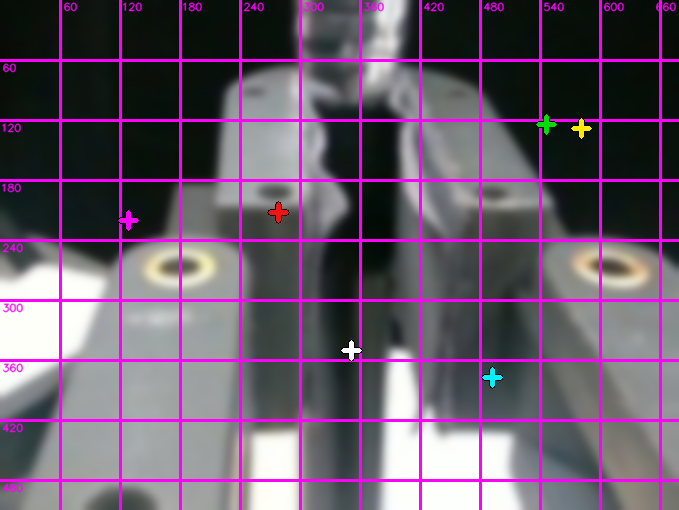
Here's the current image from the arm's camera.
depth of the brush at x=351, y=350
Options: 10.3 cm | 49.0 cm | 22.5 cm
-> 10.3 cm
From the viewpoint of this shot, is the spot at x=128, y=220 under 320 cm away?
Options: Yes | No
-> Yes
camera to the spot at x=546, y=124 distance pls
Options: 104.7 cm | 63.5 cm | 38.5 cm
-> 104.7 cm
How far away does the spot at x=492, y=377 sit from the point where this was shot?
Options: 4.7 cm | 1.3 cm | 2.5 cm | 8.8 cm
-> 8.8 cm
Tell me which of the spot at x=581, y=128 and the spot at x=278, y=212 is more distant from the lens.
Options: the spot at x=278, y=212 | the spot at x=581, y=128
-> the spot at x=581, y=128
